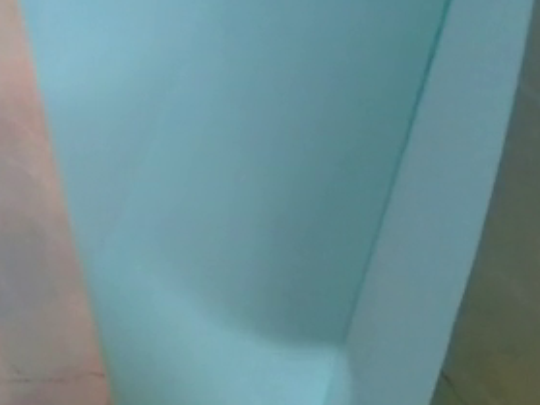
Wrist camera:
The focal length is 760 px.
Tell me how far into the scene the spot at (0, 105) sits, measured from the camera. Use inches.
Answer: About 5.6 inches.
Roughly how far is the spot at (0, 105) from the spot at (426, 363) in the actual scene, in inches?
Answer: I'd say 3.7 inches.
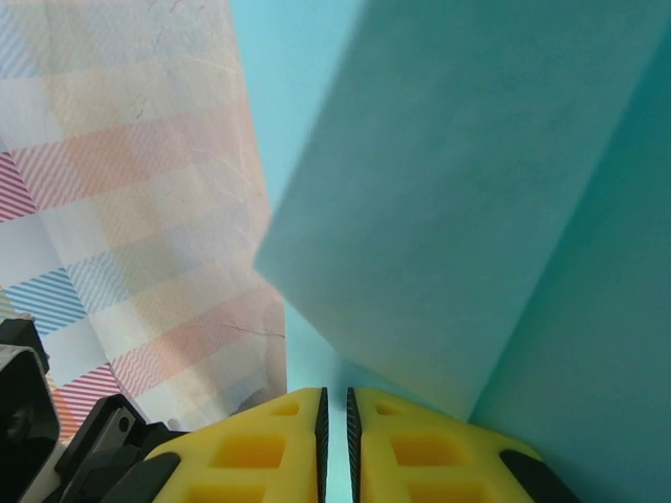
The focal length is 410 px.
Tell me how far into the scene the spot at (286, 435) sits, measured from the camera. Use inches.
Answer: About 2.6 inches.
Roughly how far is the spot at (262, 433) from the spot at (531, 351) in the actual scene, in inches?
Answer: I'd say 1.7 inches.
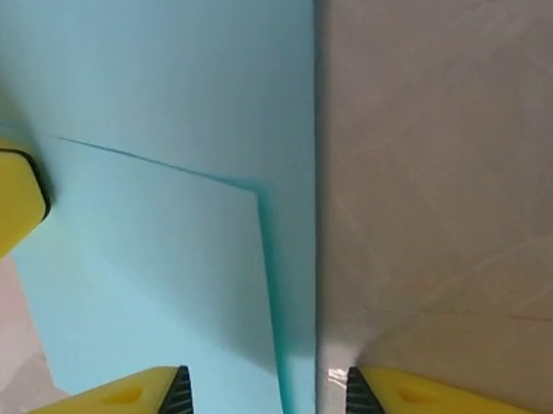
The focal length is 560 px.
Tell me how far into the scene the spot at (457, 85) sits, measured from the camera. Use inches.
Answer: About 2.4 inches.
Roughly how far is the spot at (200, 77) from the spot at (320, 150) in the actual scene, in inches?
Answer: I'd say 0.9 inches.
